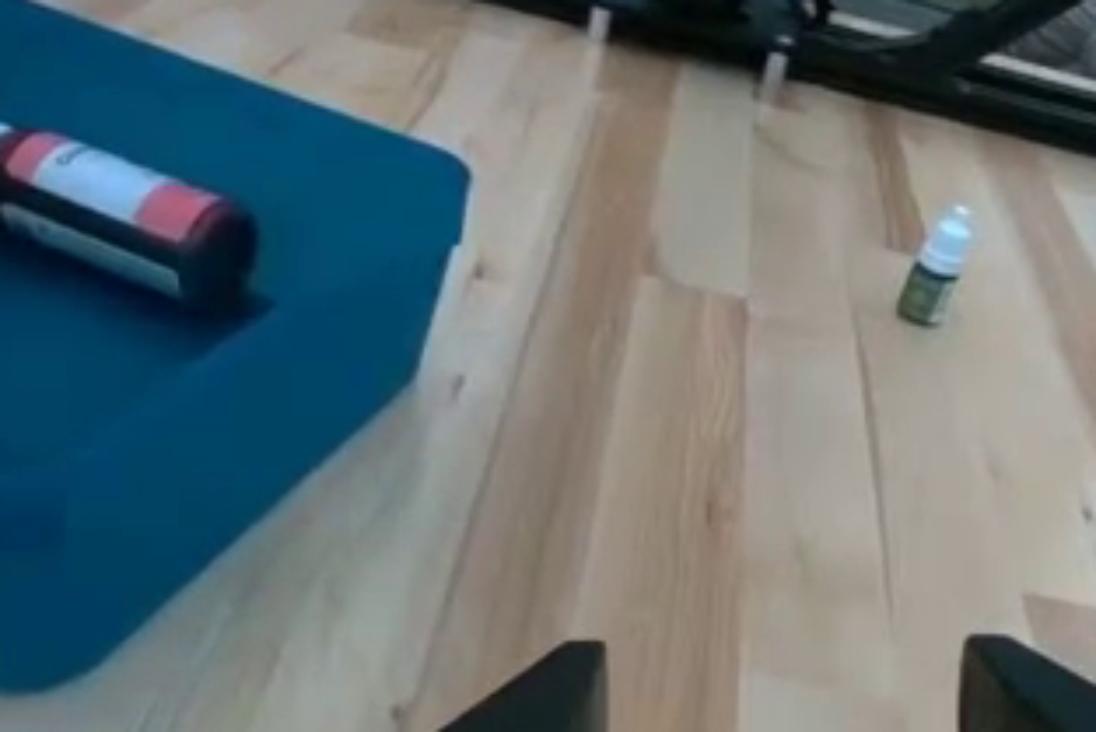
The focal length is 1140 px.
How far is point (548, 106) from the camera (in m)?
0.567
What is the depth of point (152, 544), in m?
0.244
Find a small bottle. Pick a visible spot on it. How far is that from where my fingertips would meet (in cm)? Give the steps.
Where the fingertips would meet: pixel (796, 696), depth ≈ 11.0 cm
Small bottle: pixel (929, 292), depth ≈ 46.4 cm
Ahead = object depth - fingertip depth = 46.4 - 11.0 = 35.4 cm
Right of the fingertips ≈ 8.7 cm
Down from the fingertips ≈ -10.3 cm
Straight-line distance = sqrt(ahead^2 + right^2 + down^2) = sqrt(35.4^2 + 8.7^2 + (-10.3)^2) = 37.9 cm
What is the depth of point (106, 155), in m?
0.352
